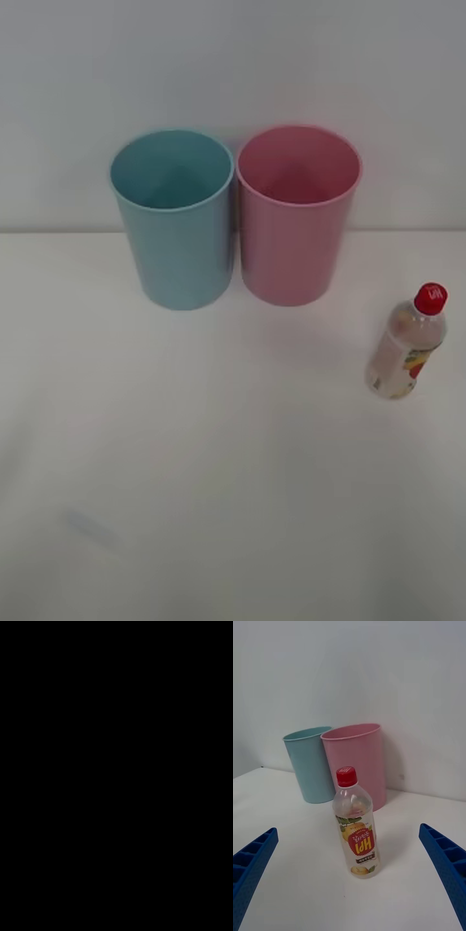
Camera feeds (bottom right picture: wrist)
What's the distance from my viewpoint to the bottle at (356, 824)? Measure in inches. Round it. Reply in plain English.
Measured from the camera, the bottle at (356, 824) is 12 inches away.
